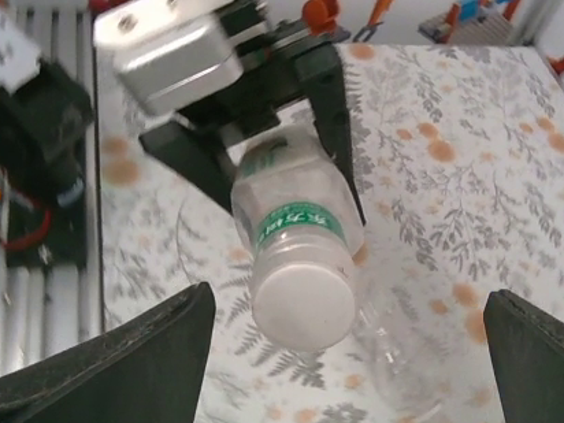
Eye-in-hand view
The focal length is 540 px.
**Question:** If this image were a map with north pointing up, which of the held bottle at (293, 200) or the white cap at (304, 299) would lie further north?
**Answer:** the held bottle

**Question:** If this photo were flipped upside down, would the white cap at (304, 299) appear below the held bottle at (293, 200)?
**Answer:** no

